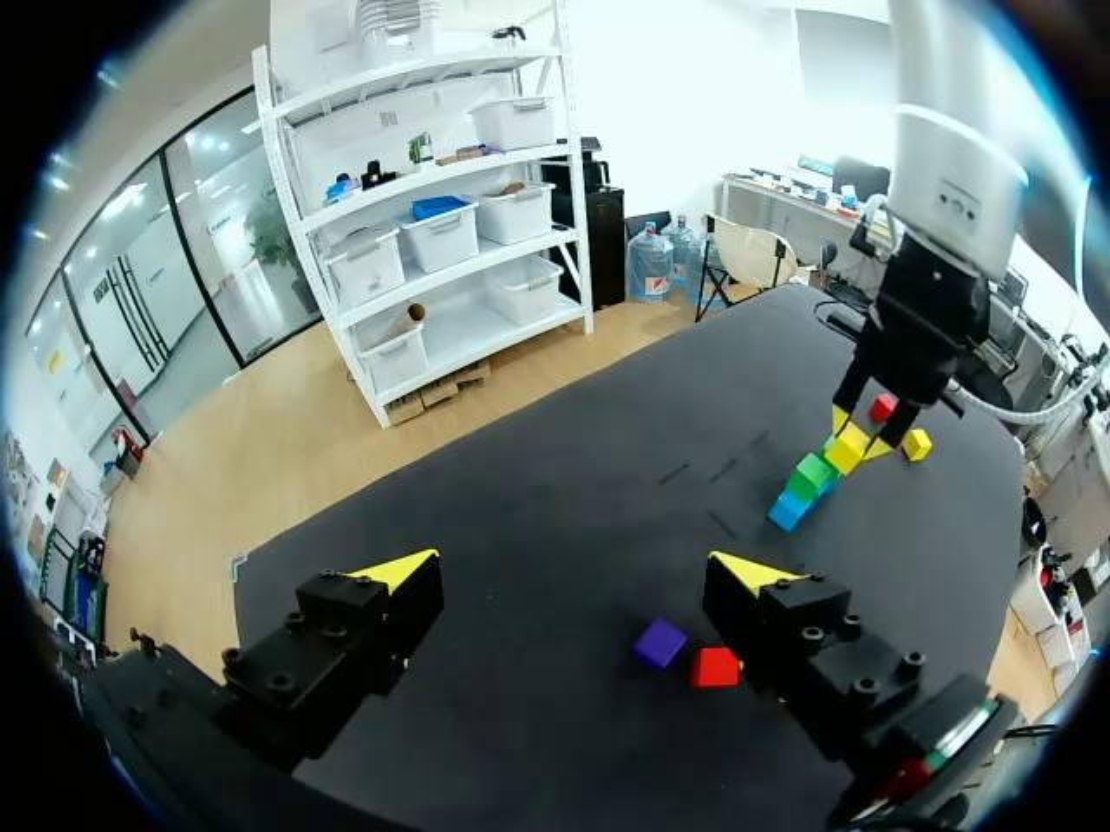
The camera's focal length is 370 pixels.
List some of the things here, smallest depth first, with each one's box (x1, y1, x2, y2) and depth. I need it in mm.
- red cube: [690, 647, 741, 688]; 207 mm
- purple cube: [633, 619, 687, 669]; 226 mm
- yellow cube: [824, 423, 871, 475]; 256 mm
- green cube: [786, 454, 836, 503]; 277 mm
- blue cube: [768, 491, 812, 532]; 296 mm
- white plastic bin: [470, 97, 555, 151]; 981 mm
- white metal shelf: [302, 144, 567, 232]; 987 mm
- white plastic bin: [324, 225, 404, 309]; 1059 mm
- white plastic bin: [401, 203, 479, 272]; 1189 mm
- white plastic bin: [472, 184, 555, 244]; 1314 mm
- white metal shelf: [338, 229, 578, 328]; 1324 mm
- white plastic bin: [352, 319, 428, 393]; 1372 mm
- white plastic bin: [486, 255, 564, 326]; 1545 mm
- white metal shelf: [376, 295, 584, 404]; 1648 mm
- large water bottle: [663, 215, 704, 288]; 1823 mm
- large water bottle: [626, 222, 675, 302]; 1903 mm

